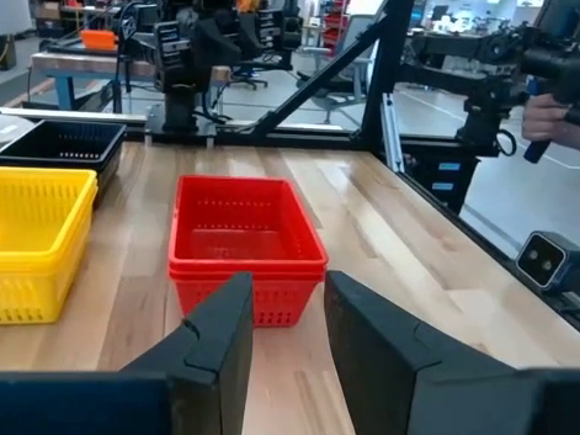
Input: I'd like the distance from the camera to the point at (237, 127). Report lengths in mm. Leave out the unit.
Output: 768
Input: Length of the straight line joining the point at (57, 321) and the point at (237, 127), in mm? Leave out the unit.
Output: 541
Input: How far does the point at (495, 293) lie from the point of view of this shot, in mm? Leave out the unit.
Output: 416
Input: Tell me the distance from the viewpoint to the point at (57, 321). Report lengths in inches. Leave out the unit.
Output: 11.7
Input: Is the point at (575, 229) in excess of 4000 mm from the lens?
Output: No
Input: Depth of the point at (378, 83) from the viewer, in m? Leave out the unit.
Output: 0.750
